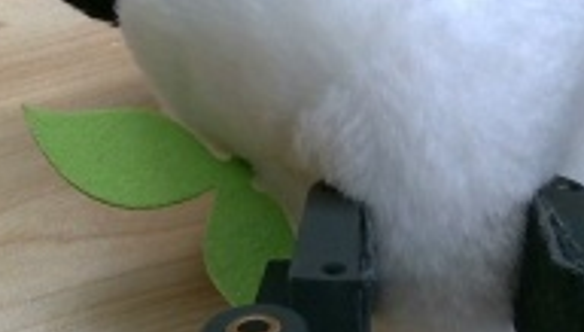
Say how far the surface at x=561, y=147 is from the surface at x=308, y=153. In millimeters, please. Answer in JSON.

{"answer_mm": 38}

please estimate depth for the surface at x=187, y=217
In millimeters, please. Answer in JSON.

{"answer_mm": 166}

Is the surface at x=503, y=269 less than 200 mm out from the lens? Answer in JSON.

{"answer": true}

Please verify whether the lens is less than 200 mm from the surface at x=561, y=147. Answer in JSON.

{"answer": true}

